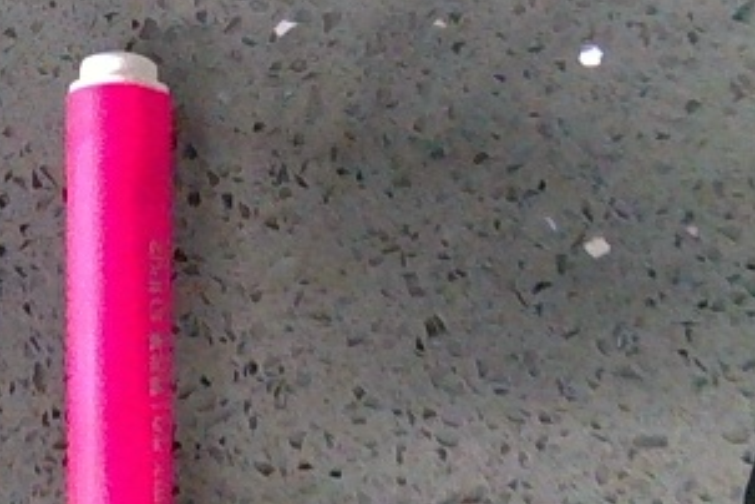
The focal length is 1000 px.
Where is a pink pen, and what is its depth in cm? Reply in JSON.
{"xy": [118, 108], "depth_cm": 14.0}
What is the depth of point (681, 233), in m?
0.15
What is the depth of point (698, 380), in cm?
14.9
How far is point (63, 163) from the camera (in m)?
0.15
